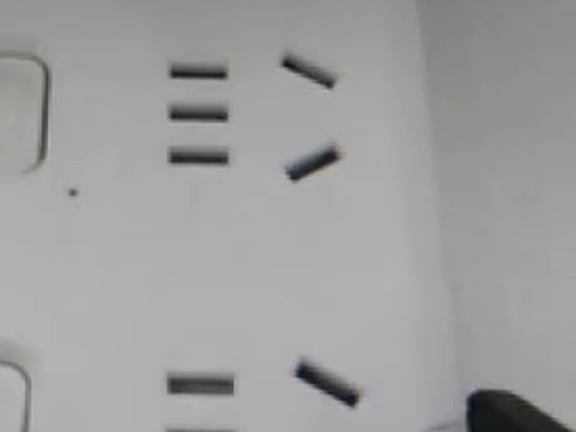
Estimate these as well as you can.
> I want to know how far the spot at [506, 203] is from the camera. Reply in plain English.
Seen from the camera, the spot at [506, 203] lies at a depth of 17cm.
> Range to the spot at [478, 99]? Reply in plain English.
From the lens, the spot at [478, 99] is about 17cm away.
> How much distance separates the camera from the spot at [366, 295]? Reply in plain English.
In camera coordinates, the spot at [366, 295] has a depth of 12cm.
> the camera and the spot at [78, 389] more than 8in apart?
Nope
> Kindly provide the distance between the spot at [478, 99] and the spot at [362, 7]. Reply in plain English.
In the real scene, the spot at [478, 99] and the spot at [362, 7] are separated by 4cm, point to point.
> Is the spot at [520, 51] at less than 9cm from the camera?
Nope
